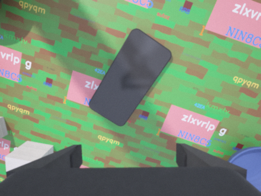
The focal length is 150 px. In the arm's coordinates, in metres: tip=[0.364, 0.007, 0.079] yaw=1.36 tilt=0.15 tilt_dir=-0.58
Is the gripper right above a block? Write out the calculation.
Block: pixel (26, 154)
Spot straight below the gripper: (135, 102)
Offset right in the picture ~ -0.187 m
Offset up in the picture ~ -0.083 m
Picture right, in the arm's axes = (cos(yaw), sin(yaw)) = (cos(1.36), sin(1.36)) = (0.209, 0.978)
Picture up, in the arm's axes = (-sin(yaw), cos(yaw)) = (-0.978, 0.209)
Move = offset right * picture right + offset up * picture up = -0.187 * (0.209, 0.978) + (-0.083) * (-0.978, 0.209) = (0.042, -0.200) m
New position = tip + move = (0.364, 0.007) + (0.042, -0.200) = (0.406, -0.193) m
Distance to move = sqrt(0.042**2 + (-0.200)**2) = 0.204 m
Lined up (within 0.02 m)? 0.204 >= 0.02, so no
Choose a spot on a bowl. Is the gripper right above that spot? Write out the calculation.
Bowl: pixel (249, 163)
Spot straight below the gripper: (135, 102)
Offset right in the picture ~ 0.201 m
Offset up in the picture ~ -0.116 m
Picture right, in the arm's axes = (cos(yaw), sin(yaw)) = (cos(1.36), sin(1.36)) = (0.209, 0.978)
Picture up, in the arm's axes = (-sin(yaw), cos(yaw)) = (-0.978, 0.209)
Move = offset right * picture right + offset up * picture up = 0.201 * (0.209, 0.978) + (-0.116) * (-0.978, 0.209) = (0.155, 0.172) m
New position = tip + move = (0.364, 0.007) + (0.155, 0.172) = (0.519, 0.179) m
Distance to move = sqrt(0.155**2 + 0.172**2) = 0.232 m
Lined up (within 0.02 m)? 0.232 >= 0.02, so no
